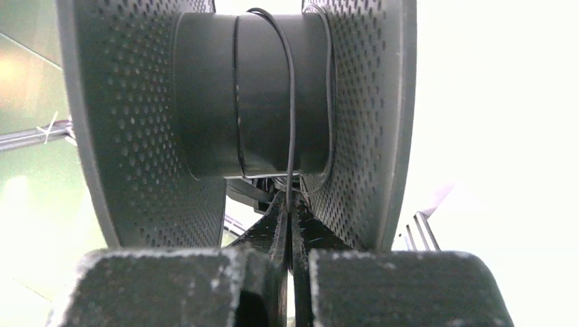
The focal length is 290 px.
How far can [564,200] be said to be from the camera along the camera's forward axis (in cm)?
35.2

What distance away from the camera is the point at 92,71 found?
69mm

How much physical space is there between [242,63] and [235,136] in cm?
3.1

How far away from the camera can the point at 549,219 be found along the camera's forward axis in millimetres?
357

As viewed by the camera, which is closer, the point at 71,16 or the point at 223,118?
the point at 71,16

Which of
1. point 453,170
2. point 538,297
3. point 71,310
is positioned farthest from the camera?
point 453,170

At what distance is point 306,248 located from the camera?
79 millimetres

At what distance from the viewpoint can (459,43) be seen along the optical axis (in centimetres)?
57.3

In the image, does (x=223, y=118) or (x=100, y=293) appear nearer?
(x=100, y=293)

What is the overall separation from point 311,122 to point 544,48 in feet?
2.14

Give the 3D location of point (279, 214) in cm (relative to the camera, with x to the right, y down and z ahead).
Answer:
(-0.5, 1.8, 10.8)

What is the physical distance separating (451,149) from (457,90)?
0.12 m

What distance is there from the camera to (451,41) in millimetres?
574

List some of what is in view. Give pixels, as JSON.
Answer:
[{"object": "thin black cable", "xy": [292, 103]}]

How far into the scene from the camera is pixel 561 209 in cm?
34.8

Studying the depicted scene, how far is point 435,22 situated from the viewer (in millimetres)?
573

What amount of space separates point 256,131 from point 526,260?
0.40 m

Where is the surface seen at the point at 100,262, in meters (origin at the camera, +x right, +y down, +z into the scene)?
(-0.022, 0.011, 0.034)
